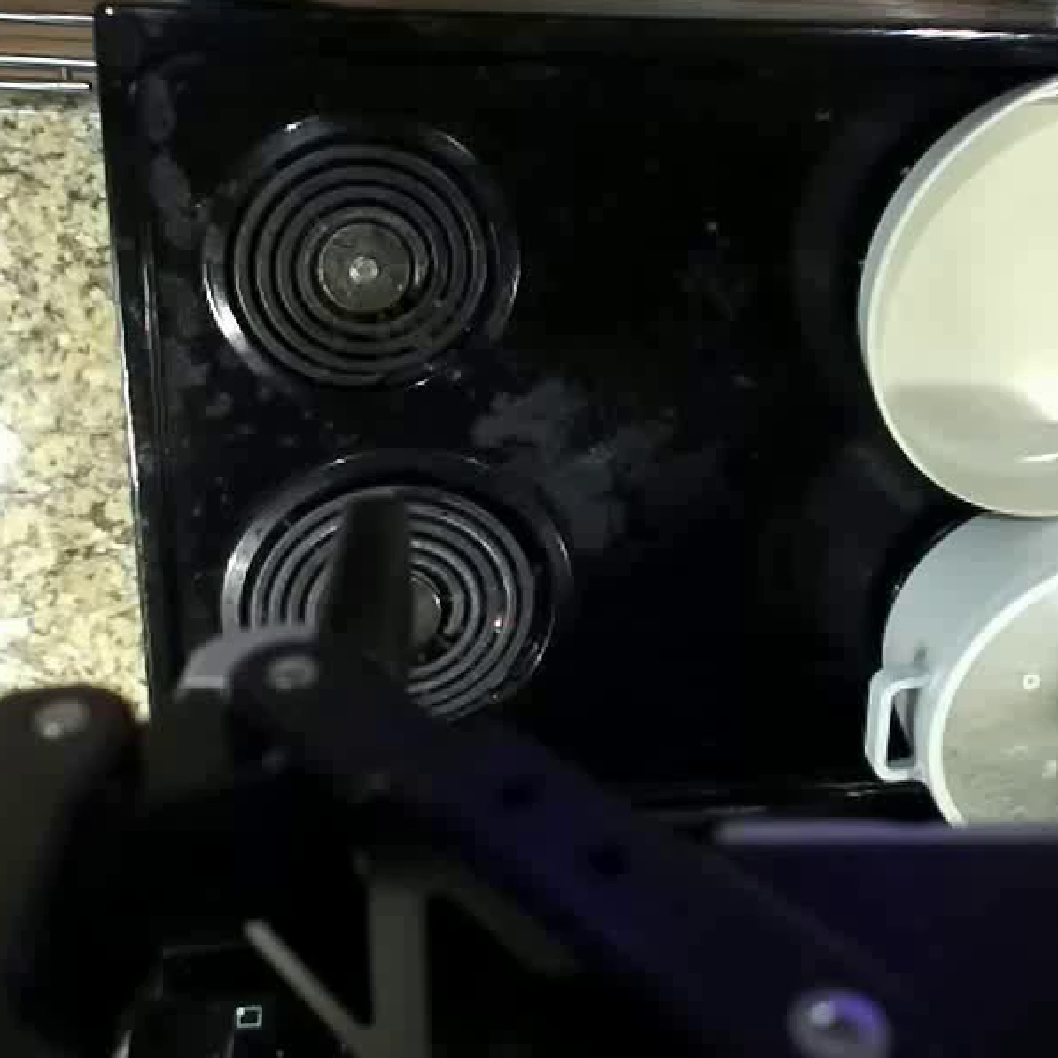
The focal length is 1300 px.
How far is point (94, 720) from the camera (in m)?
0.106
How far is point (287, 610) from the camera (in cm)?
82.9
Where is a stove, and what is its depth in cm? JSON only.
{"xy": [497, 210], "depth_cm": 76.7}
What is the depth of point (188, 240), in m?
0.739
